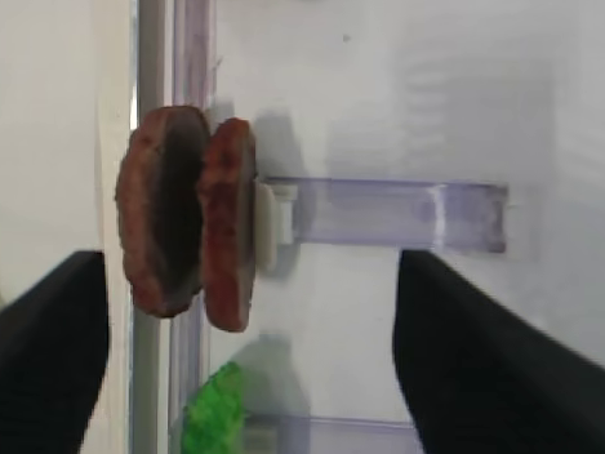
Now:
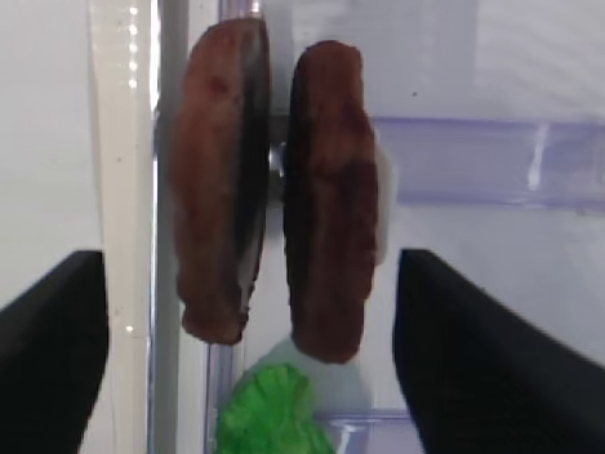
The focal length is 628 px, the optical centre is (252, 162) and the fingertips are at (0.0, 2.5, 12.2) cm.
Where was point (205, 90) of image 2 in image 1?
[139, 144]
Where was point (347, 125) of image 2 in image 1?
[222, 163]
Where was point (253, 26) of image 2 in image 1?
[184, 110]
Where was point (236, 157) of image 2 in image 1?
[156, 183]
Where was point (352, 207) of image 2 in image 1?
[218, 208]
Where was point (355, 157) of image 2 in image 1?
[222, 180]
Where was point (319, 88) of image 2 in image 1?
[213, 144]
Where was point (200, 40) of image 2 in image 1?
[144, 117]
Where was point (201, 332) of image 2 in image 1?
[141, 303]
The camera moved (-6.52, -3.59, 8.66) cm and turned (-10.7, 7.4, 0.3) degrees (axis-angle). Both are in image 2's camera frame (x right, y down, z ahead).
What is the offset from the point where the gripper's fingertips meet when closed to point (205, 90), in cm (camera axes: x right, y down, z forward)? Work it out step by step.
In image 1: (139, 144)
Lens distortion: small
With the camera's turn undone = (139, 144) rotated by (10.7, -7.4, -0.3) degrees = (48, 23)
Shift in x = 48 - 205 = -157 px
Pixels from centre = 48 - 252 = -204 px
Depth = (focal length * move right - pixels from centre * move ahead) / shift = (628 * (-6.52) - (-204) * 8.66) / (-157) = (-4094.56 - (-1766.64)) / (-157) = -2327.92 / (-157) = 14.8 cm
Right of the camera = (x - centre x) * depth / focal length = (205 - 252) * 14.8 / 628 = -1.1 cm
Down from the camera = (y - centre y) * depth / focal length = (90 - 162) * 14.8 / 628 = -1.7 cm
Offset = (right, down, depth) - fingertips = (-1.1, -1.7, 14.8) - (0.0, 2.5, 12.2) = (-1.1, -4.2, 2.6) cm
Would the fingertips close on that exact spot? no
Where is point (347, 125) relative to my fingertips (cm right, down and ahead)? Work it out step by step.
In image 1: (222, 163)
Lens distortion: small
With the camera's turn undone = (222, 163) rotated by (10.7, -7.4, -0.3) degrees = (138, 44)
Shift in x = 138 - 347 = -209 px
Pixels from centre = 138 - 252 = -114 px
Depth = (focal length * move right - pixels from centre * move ahead) / shift = (628 * (-6.52) - (-114) * 8.66) / (-209) = (-4094.56 - (-987.24)) / (-209) = -3107.32 / (-209) = 14.9 cm
Right of the camera = (x - centre x) * depth / focal length = (347 - 252) * 14.9 / 628 = 2.3 cm
Down from the camera = (y - centre y) * depth / focal length = (125 - 162) * 14.9 / 628 = -0.9 cm
Offset = (right, down, depth) - fingertips = (2.3, -0.9, 14.9) - (0.0, 2.5, 12.2) = (2.3, -3.4, 2.7) cm
Would the fingertips close on that exact spot? no
